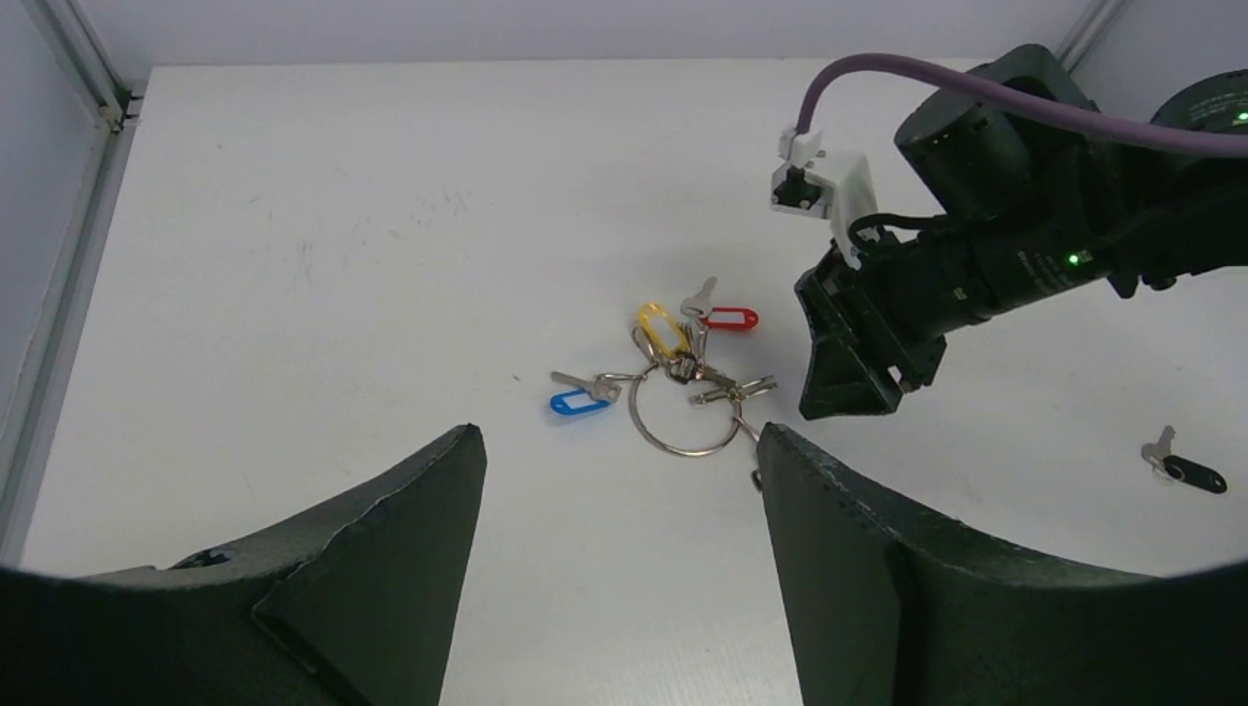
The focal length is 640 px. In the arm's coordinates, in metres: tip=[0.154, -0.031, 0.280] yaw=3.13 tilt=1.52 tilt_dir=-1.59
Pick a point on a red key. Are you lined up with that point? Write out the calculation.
Red key: at (730, 316)
Going straight down, the gripper lands at: (569, 672)
Offset right in the image ≈ 0.116 m
Offset up in the image ≈ 0.275 m
Image right, in the arm's axes = (cos(yaw), sin(yaw)) = (cos(3.13), sin(3.13)) = (-1.000, 0.012)
Image up, in the arm's axes = (-sin(yaw), cos(yaw)) = (-0.012, -1.000)
Move = offset right * image right + offset up * image up = 0.116 * (-1.000, 0.012) + 0.275 * (-0.012, -1.000) = (-0.119, -0.274) m
Target = tip + move = (0.154, -0.031) + (-0.119, -0.274) = (0.035, -0.305) m
Length of the move = sqrt((-0.119)^2 + (-0.274)^2) = 0.299 m
Lined up (within 0.02 m)? 0.299 >= 0.02, so no
